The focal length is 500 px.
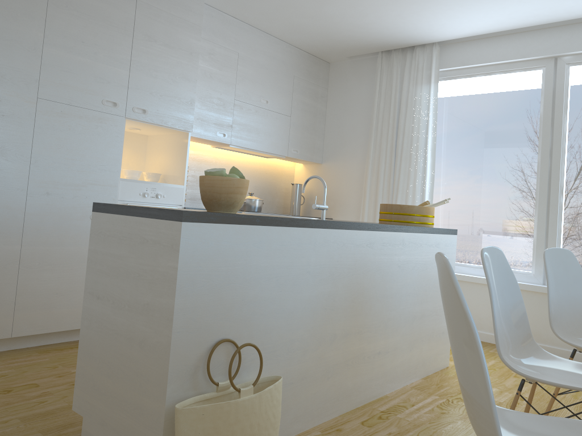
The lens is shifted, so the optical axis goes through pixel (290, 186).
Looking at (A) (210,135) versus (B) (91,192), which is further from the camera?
(A) (210,135)

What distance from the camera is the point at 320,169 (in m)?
5.65

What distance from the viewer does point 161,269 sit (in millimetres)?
1756

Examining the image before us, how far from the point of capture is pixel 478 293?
4.41m

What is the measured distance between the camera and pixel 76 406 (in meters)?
2.03

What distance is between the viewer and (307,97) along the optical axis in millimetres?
5414

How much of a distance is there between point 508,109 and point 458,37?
81 cm

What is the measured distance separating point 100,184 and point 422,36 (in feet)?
10.2

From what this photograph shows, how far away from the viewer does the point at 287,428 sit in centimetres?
216

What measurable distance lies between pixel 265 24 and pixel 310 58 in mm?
889

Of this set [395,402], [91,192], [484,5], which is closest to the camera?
[395,402]

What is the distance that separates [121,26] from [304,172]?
2.83 meters

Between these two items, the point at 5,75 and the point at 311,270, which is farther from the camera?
the point at 5,75

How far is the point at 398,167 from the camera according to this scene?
492cm

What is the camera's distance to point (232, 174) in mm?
2031

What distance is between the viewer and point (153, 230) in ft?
5.92

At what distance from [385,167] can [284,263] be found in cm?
313

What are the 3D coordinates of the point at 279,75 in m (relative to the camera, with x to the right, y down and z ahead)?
(-0.12, -1.11, 5.06)

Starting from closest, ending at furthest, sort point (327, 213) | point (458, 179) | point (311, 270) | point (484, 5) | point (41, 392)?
point (311, 270) → point (41, 392) → point (484, 5) → point (458, 179) → point (327, 213)

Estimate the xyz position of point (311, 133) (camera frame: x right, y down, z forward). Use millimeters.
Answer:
(220, -580, 5477)

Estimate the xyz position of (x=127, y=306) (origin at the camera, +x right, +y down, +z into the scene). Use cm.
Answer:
(-61, 45, 187)

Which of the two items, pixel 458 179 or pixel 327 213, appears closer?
pixel 458 179

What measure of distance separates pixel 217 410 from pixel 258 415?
0.20m
